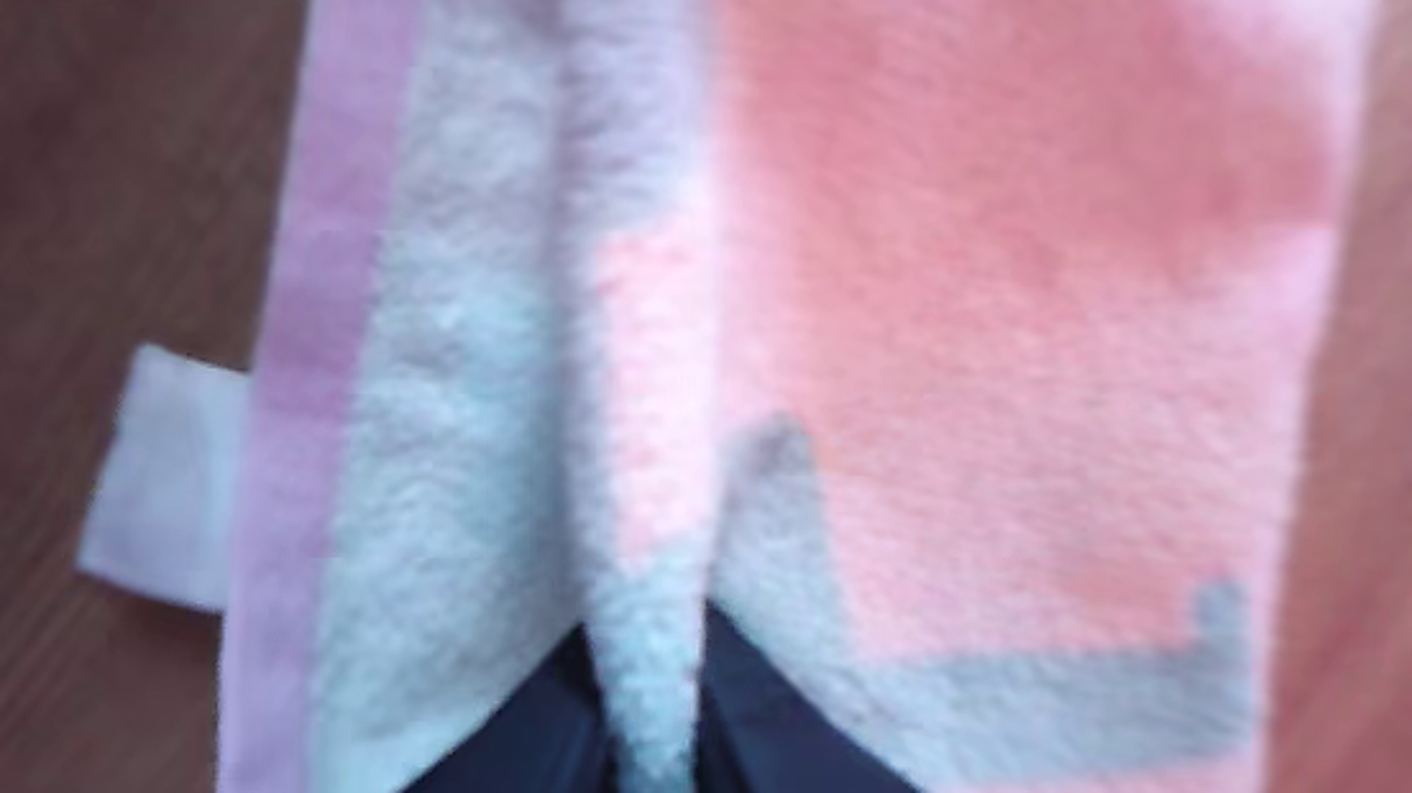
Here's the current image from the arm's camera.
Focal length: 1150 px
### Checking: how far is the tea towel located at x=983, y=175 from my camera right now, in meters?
0.156

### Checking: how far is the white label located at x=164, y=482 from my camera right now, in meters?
0.149

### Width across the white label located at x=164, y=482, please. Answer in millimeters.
16

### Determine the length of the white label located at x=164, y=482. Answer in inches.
1.2

